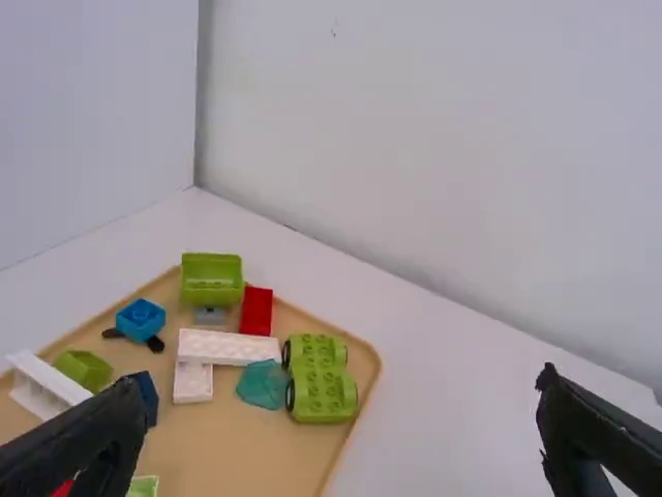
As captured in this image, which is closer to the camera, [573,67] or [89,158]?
[573,67]

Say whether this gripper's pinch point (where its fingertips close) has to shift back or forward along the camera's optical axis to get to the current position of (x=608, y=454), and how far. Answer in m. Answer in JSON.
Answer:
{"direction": "back", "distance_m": 0.025}

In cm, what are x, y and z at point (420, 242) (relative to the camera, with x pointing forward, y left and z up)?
(58.4, -11.6, 1.4)

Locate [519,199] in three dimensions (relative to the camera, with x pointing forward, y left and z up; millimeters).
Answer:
(505, -226, 67)

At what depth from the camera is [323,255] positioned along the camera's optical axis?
0.593 metres

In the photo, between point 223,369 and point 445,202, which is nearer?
point 223,369

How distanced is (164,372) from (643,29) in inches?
22.25

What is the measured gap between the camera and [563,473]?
84mm

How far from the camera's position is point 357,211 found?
23.75 inches

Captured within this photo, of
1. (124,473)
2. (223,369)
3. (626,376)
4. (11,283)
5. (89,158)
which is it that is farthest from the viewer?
(626,376)

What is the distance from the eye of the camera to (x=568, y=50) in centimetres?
42.4

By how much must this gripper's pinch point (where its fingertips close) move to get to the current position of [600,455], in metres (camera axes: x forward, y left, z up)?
(-0.022, -0.047, -0.002)

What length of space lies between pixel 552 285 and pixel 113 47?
0.608m

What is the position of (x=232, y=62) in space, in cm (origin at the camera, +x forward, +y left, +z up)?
(58.5, 15.7, 27.6)

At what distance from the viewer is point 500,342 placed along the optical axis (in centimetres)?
51.7

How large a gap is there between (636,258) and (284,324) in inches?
16.71

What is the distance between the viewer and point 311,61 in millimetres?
538

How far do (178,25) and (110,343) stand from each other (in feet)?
1.322

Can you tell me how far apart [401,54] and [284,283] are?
31.8 cm

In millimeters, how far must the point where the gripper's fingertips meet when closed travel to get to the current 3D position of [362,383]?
330

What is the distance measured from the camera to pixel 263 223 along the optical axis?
0.629 meters

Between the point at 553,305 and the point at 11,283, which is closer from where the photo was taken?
the point at 11,283

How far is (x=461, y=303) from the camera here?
0.597 meters

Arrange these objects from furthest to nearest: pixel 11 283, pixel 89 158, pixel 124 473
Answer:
1. pixel 89 158
2. pixel 11 283
3. pixel 124 473

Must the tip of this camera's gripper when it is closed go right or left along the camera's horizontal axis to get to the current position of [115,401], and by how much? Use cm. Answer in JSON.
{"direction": "left", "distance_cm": 4.7}

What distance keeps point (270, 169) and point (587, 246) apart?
45.5 centimetres

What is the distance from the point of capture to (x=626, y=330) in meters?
0.518
